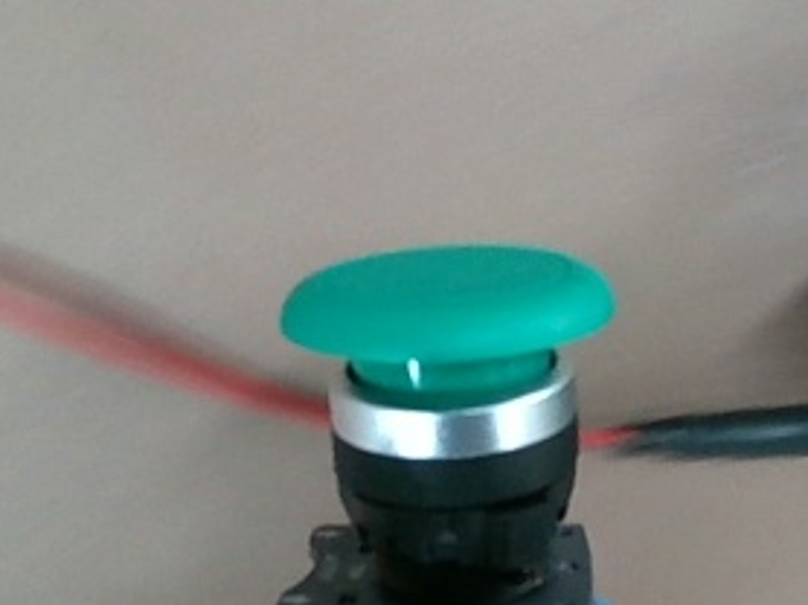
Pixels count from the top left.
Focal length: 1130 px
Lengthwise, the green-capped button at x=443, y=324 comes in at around 3.7cm.
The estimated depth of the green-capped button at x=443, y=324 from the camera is 12.6cm.
